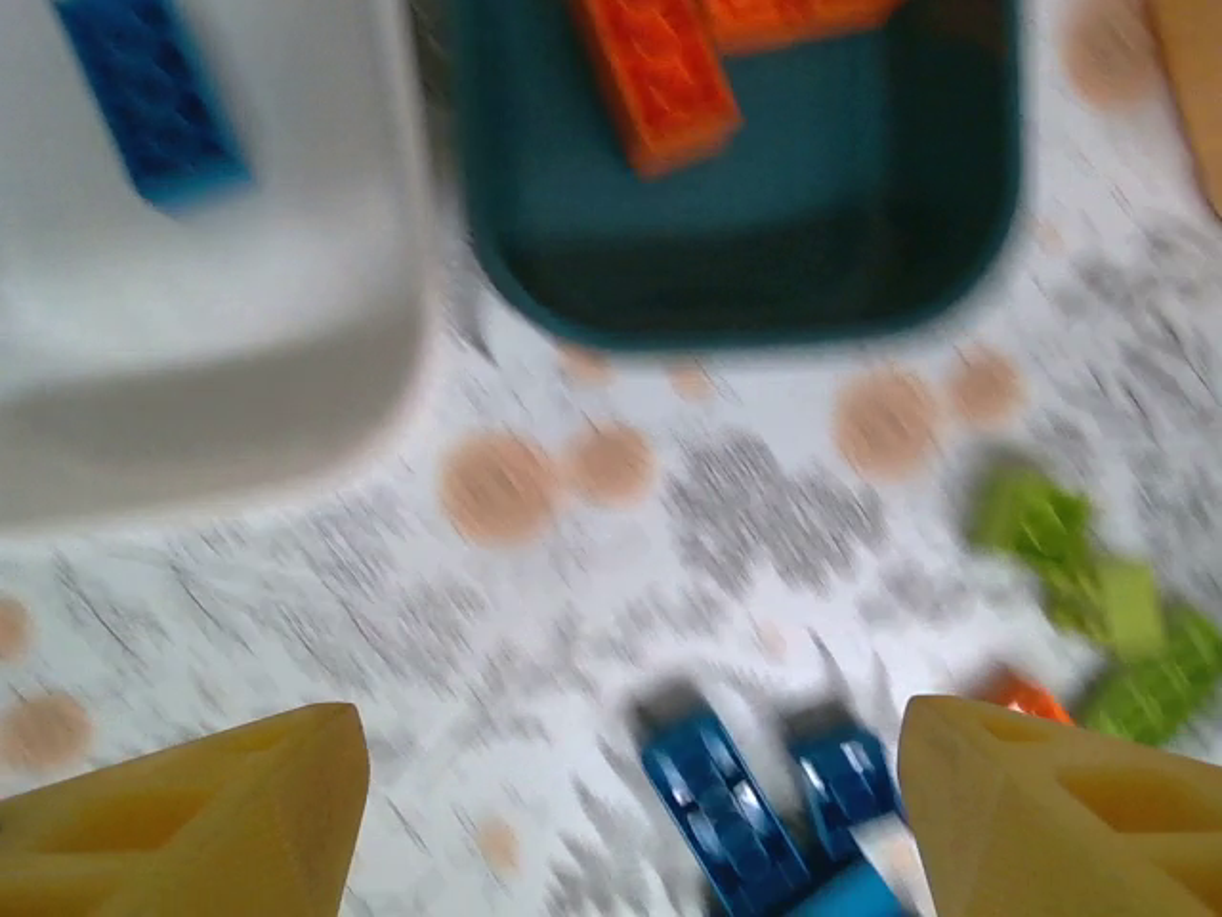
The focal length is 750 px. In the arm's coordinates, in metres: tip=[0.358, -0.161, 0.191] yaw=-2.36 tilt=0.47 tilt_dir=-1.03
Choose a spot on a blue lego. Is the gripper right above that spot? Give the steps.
Blue lego: at (736, 835)
Where the gripper would land: (568, 555)
Gap right in the picture ≈ 0.056 m
Gap up in the picture ≈ -0.098 m
Picture right, in the arm's axes = (cos(yaw), sin(yaw)) = (cos(-2.36), sin(-2.36)) = (-0.710, -0.704)
Picture up, in the arm's axes = (-sin(yaw), cos(yaw)) = (0.704, -0.710)
Move = gap right · picture right + gap up · picture up = 0.056 · (-0.710, -0.704) + (-0.098) · (0.704, -0.710) = (-0.109, 0.030) m
Goal = tip + move = (0.358, -0.161) + (-0.109, 0.030) = (0.249, -0.131) m
Distance to move = √((-0.109)² + 0.030²) = 0.113 m
Lined up (within 0.02 m)? 0.113 ≥ 0.02, so no
